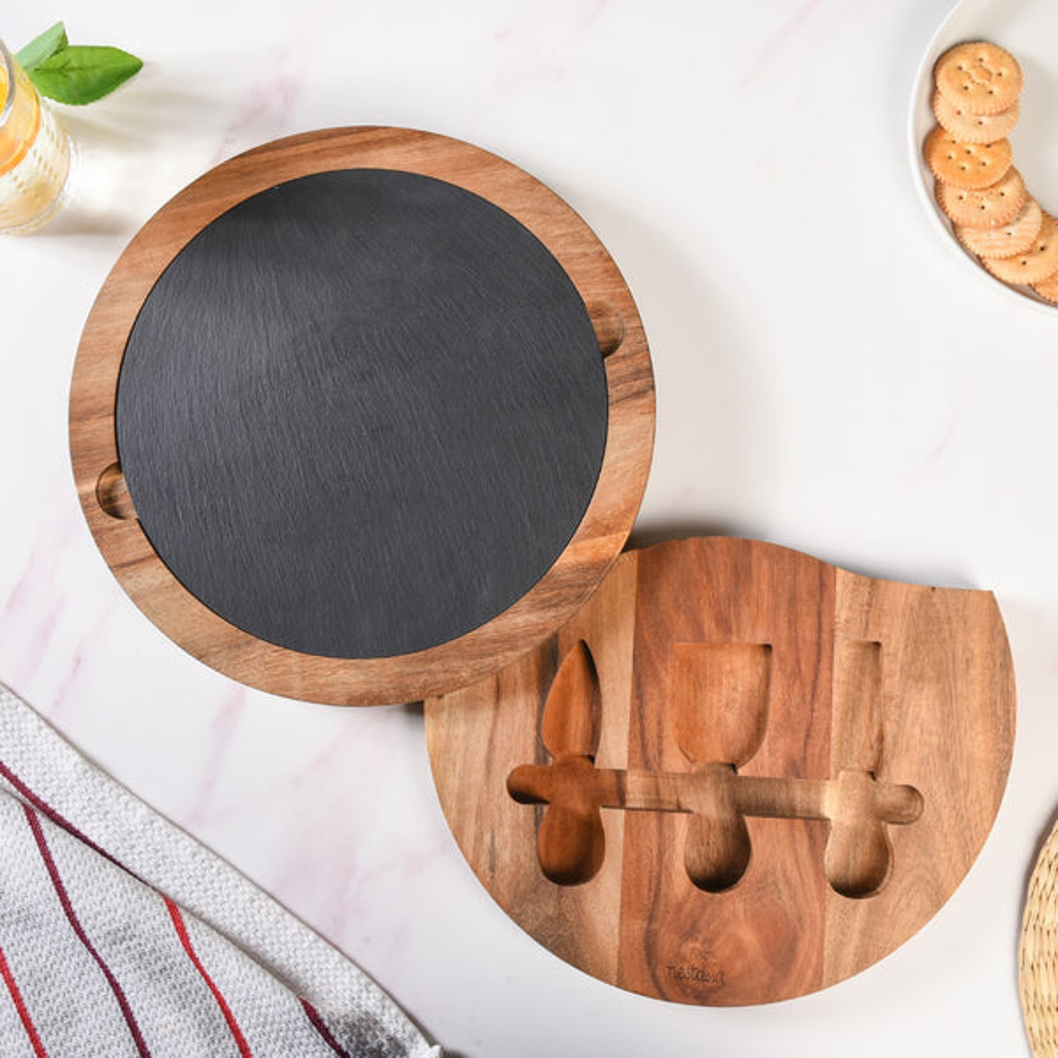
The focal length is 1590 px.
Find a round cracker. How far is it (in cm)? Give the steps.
Position in the image: (984, 201)
Edge pixels: (940, 207), (1027, 194)
Size in the image = sqrt((1027 - 940)^2 + (207 - 194)^2) = 88 px
True size: about 4.3 cm
Depth = focal length * true size / size in the image = 1590 * 4.3 / 88 = 77.7 cm
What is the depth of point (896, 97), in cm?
83.0
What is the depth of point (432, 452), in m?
0.752
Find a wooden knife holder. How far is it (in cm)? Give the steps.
Position in the image: (734, 771)
Edge pixels: (454, 829), (1009, 713)
Size in the image = sqrt((1009 - 454)^2 + (829 - 713)^2) = 567 px
True size: about 27.4 cm
Depth = focal length * true size / size in the image = 1590 * 27.4 / 567 = 76.8 cm
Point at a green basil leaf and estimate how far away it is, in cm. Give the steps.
Position in the image: (83, 73)
Edge pixels: (34, 81), (141, 62)
Size in the image = sqrt((141 - 34)^2 + (81 - 62)^2) = 109 px
True size: about 5.6 cm
Depth = focal length * true size / size in the image = 1590 * 5.6 / 109 = 81.7 cm
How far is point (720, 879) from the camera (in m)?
0.771
